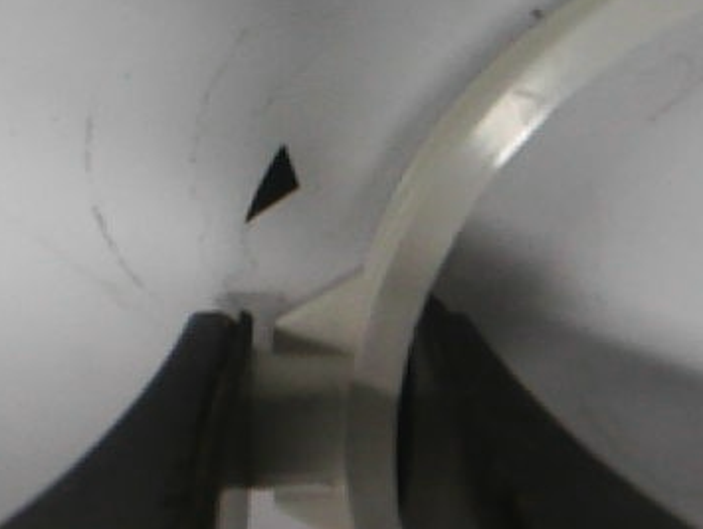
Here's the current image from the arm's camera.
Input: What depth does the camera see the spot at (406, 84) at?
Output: Approx. 0.127 m
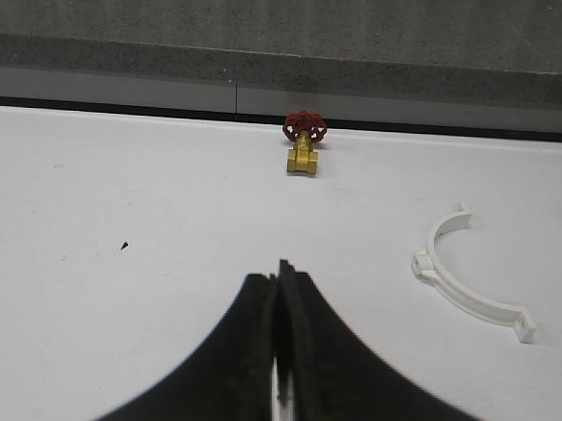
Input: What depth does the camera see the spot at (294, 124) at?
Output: Approx. 0.558 m
